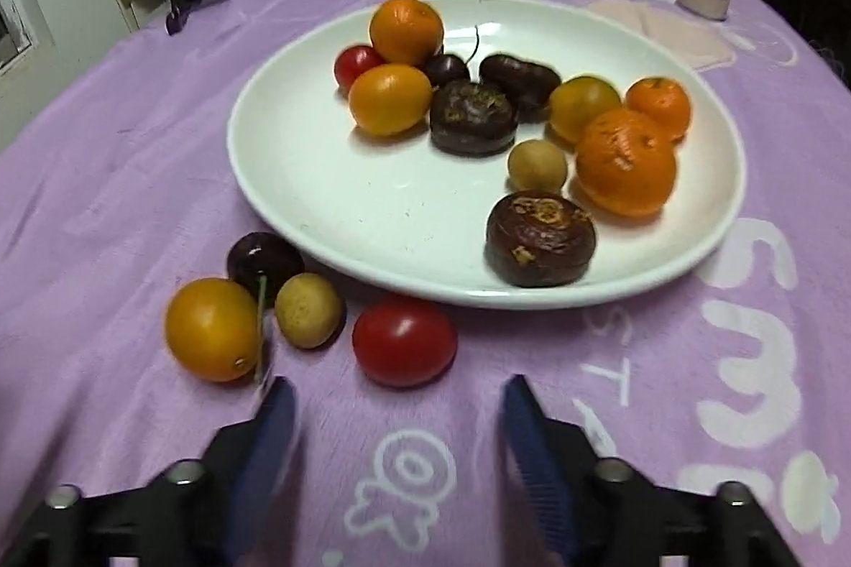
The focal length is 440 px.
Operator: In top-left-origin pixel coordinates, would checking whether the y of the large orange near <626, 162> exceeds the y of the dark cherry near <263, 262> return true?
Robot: no
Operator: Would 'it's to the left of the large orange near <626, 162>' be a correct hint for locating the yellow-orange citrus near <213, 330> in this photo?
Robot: yes
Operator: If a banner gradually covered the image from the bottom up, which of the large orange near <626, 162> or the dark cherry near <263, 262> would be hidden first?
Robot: the dark cherry
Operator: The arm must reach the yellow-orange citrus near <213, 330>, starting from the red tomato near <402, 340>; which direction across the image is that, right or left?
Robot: left
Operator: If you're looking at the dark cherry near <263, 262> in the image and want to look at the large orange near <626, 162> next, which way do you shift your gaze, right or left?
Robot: right
